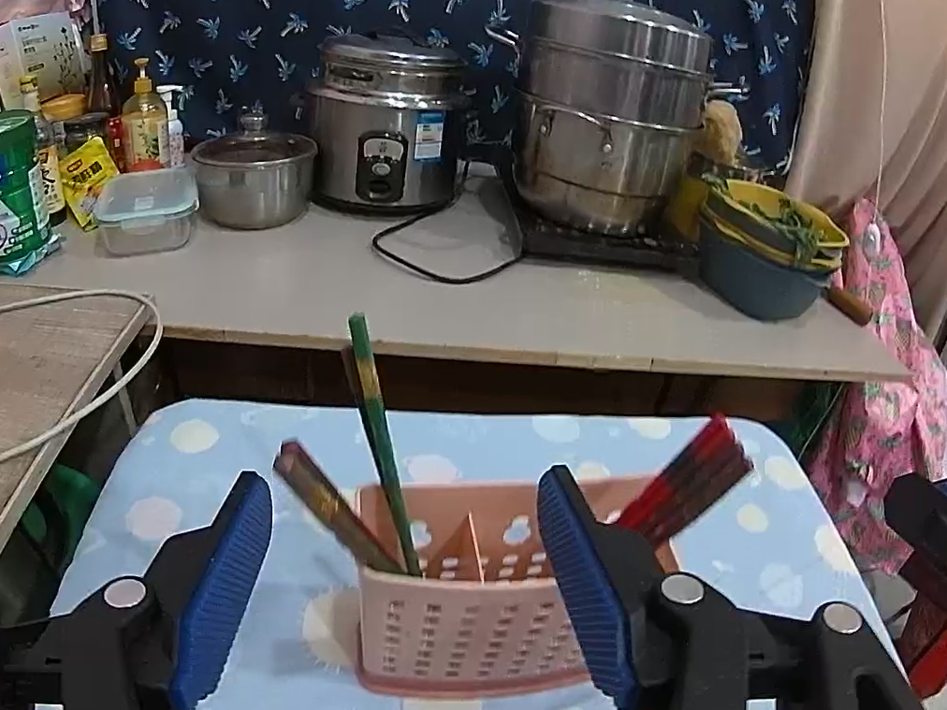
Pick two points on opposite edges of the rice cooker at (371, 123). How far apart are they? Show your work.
True size ≈ 24.2 cm
Edges: (309, 123), (467, 123)
Size in pixels = 467 - 309 = 158 px
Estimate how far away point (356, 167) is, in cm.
82.0
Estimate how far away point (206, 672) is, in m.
0.070
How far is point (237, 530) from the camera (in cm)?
9.4
